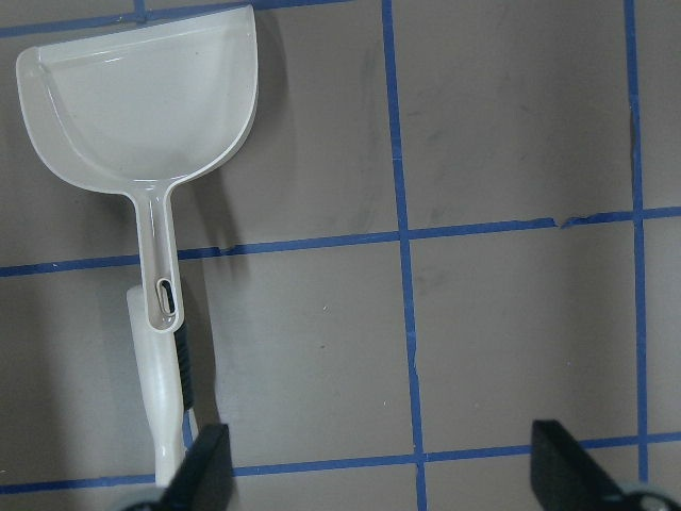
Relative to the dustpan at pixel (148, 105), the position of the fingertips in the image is lower.
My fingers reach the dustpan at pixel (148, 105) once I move 207 mm left, 172 mm up and 346 mm forward.
